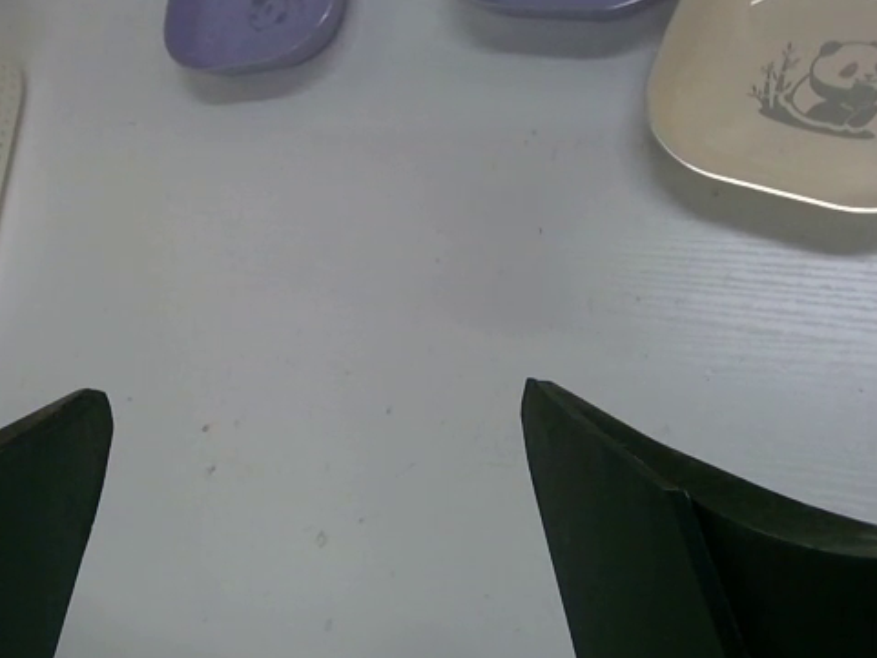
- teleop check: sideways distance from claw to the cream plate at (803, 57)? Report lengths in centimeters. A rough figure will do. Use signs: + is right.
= +23
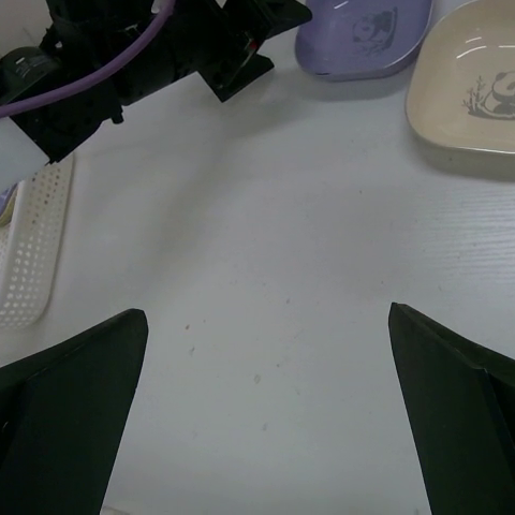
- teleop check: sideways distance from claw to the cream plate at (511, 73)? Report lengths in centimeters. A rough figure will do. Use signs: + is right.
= +21
